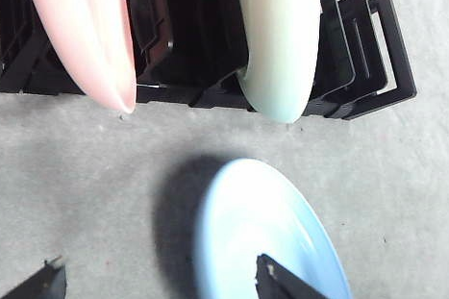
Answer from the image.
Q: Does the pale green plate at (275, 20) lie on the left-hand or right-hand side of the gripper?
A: right
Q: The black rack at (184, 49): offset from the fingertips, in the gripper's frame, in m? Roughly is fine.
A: right by 0.02m / up by 0.03m / forward by 0.27m
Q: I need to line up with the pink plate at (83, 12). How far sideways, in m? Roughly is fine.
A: left by 0.03m
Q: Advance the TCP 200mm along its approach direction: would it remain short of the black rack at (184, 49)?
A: yep
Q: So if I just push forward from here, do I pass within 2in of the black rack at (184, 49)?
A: yep
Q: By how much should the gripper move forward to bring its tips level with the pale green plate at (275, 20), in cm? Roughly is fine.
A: 16cm
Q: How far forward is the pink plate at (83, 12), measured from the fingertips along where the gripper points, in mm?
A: 82mm
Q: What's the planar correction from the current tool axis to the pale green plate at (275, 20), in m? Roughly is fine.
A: right by 0.06m / up by 0.06m
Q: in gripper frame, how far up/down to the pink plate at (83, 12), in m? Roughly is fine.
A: up by 0.07m
